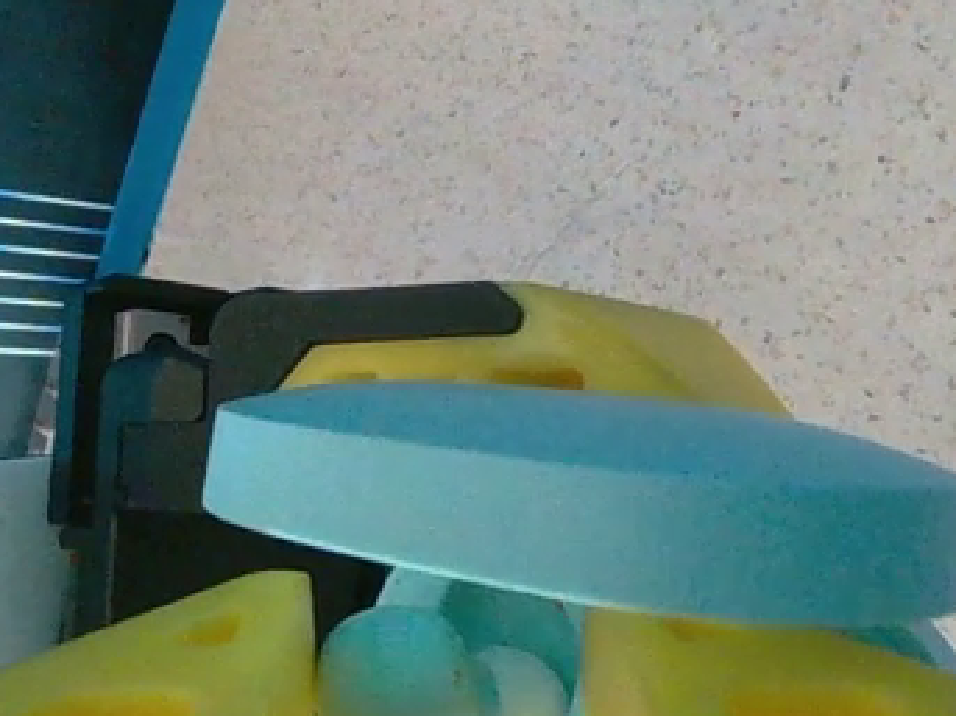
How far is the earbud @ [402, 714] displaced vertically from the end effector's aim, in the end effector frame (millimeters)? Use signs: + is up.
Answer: -5
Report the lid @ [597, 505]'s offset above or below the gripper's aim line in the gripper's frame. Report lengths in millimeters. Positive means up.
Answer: +29
